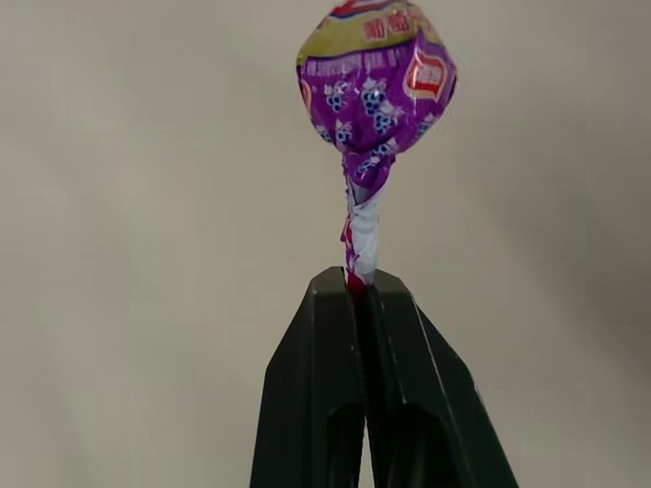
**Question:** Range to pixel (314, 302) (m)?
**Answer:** approximately 0.073 m

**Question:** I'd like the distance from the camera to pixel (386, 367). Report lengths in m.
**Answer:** approximately 0.064 m

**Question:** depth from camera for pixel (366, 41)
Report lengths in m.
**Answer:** approximately 0.073 m

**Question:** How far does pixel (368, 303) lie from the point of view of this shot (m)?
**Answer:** approximately 0.076 m

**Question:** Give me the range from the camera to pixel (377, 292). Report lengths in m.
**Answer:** approximately 0.076 m

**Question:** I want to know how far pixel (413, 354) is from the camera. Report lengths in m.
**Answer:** approximately 0.065 m

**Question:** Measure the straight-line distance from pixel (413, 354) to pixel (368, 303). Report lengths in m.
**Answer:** approximately 0.014 m

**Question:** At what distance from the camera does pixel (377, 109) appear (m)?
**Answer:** approximately 0.072 m

